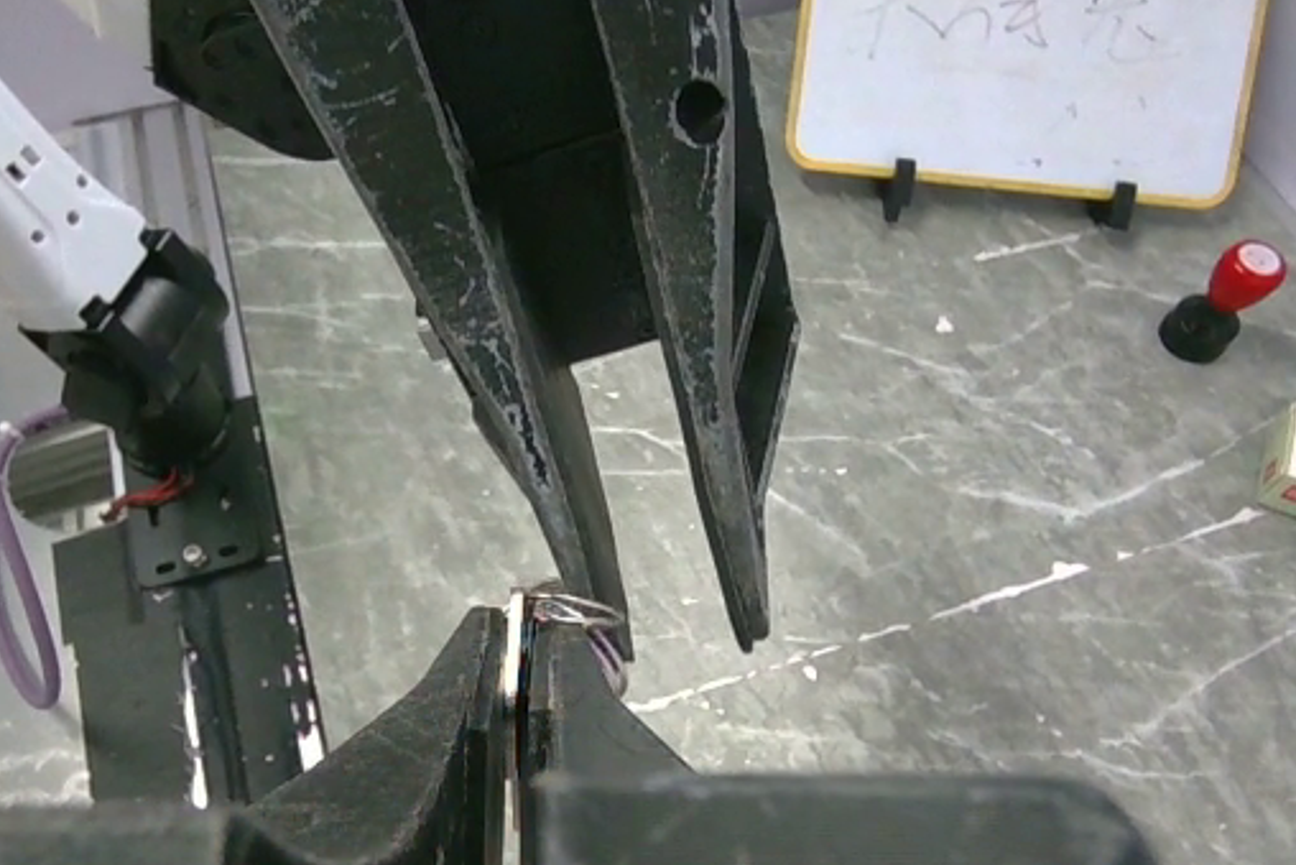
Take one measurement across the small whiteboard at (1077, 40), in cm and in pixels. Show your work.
True span: about 30.0 cm
Edges: (803, 13), (1257, 58)
Span in pixels = sqrt((1257 - 803)^2 + (58 - 13)^2) = 456 px
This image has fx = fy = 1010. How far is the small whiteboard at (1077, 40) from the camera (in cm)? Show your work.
Depth = focal length * true span / span in pixels = 1010 * 30.0 / 456 = 66.4 cm
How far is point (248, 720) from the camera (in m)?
0.522
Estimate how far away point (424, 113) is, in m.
0.155
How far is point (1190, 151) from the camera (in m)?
0.663
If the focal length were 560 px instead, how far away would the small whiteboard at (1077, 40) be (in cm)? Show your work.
Depth = focal length * true span / span in pixels = 560 * 30.0 / 456 = 36.8 cm
